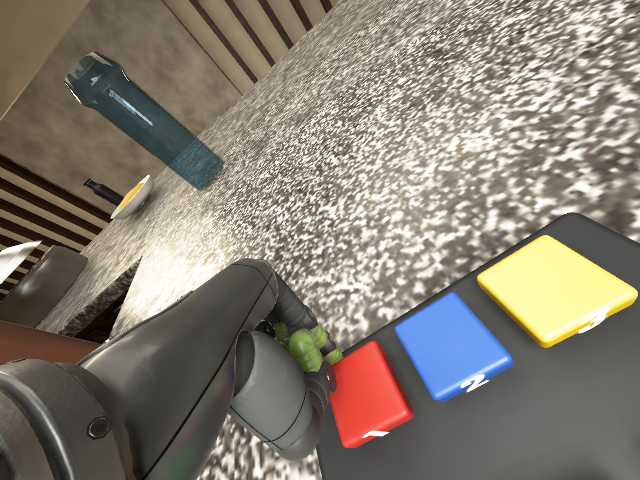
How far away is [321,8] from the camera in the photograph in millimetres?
3035

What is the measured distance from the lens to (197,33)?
2878 mm

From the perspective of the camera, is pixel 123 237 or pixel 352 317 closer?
pixel 352 317

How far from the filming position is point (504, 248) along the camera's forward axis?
171mm

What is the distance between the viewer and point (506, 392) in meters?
0.12

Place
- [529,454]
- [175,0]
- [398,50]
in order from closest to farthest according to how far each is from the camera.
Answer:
[529,454], [398,50], [175,0]

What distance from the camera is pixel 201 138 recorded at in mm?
1329

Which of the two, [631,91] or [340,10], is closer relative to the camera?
[631,91]

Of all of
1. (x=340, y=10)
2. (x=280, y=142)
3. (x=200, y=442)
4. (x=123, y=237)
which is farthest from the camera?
(x=123, y=237)

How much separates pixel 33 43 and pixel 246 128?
3.70 m

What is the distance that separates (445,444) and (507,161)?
21.0 centimetres

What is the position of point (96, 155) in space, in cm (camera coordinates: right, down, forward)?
(-291.7, -110.3, 320.6)

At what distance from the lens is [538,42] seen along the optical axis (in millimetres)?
261

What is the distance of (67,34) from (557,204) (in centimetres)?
416.9

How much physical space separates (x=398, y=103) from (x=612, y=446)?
1.252ft

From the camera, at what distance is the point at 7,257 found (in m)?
1.10

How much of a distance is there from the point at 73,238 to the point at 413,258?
532.7cm

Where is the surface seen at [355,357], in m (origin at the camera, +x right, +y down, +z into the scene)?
(0.023, 0.076, 0.160)

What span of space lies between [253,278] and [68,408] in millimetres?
73

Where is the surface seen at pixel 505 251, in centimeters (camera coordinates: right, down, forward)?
(12.1, 0.7, 16.0)

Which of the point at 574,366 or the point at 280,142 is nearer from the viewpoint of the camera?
the point at 574,366

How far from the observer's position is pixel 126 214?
45.52 inches

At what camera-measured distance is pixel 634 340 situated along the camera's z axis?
0.11m
